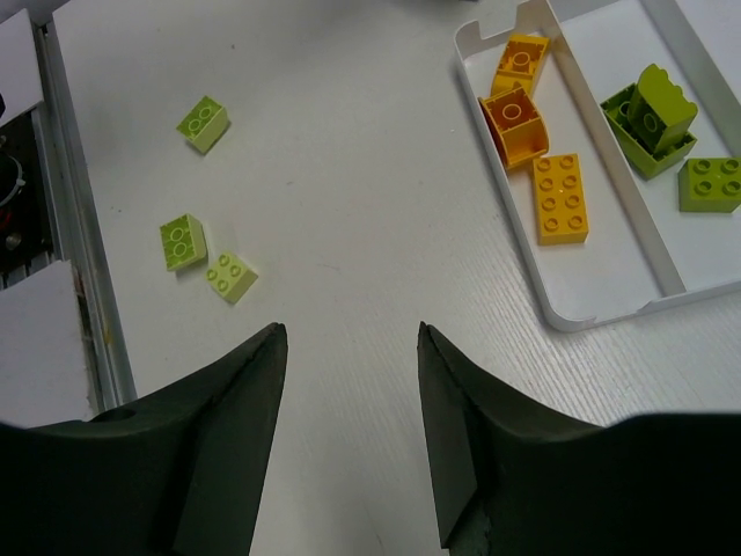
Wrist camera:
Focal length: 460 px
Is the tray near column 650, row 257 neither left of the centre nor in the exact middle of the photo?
yes
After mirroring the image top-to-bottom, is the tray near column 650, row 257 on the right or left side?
right
